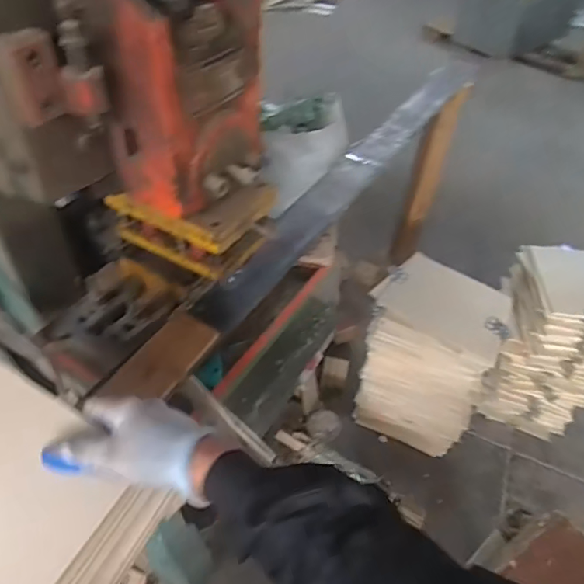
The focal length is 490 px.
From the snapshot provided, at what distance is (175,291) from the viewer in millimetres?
862

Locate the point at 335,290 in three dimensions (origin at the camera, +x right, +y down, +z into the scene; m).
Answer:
(0.185, -0.008, 2.075)

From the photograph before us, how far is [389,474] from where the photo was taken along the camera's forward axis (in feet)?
5.664

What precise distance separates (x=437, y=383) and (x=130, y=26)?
1253 millimetres

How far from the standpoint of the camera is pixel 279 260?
94.3 centimetres

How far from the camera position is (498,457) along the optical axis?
1703 mm

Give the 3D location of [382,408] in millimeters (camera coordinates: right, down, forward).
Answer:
(308, 395, 1677)

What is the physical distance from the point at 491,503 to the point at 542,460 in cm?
26.1

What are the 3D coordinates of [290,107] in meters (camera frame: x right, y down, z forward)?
(-0.004, -0.689, 1.842)

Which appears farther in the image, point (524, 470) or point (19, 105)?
point (524, 470)

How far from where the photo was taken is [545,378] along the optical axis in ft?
5.430

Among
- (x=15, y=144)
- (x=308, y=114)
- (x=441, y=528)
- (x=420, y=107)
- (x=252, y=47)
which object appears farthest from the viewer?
(x=308, y=114)

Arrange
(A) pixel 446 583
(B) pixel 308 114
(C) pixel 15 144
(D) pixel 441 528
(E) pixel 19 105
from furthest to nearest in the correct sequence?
(B) pixel 308 114 → (D) pixel 441 528 → (C) pixel 15 144 → (E) pixel 19 105 → (A) pixel 446 583

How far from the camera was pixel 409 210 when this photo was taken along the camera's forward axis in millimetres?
2058

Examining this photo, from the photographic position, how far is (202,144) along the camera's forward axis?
671 millimetres

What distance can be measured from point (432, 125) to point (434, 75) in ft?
0.609

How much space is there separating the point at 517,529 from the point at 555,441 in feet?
2.481

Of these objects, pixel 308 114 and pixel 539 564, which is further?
pixel 308 114

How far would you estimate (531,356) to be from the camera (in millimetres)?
1600

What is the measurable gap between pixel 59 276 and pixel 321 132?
109.5 centimetres

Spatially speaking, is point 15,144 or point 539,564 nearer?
point 15,144

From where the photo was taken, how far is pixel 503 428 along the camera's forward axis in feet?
5.681

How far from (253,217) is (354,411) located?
3.783ft
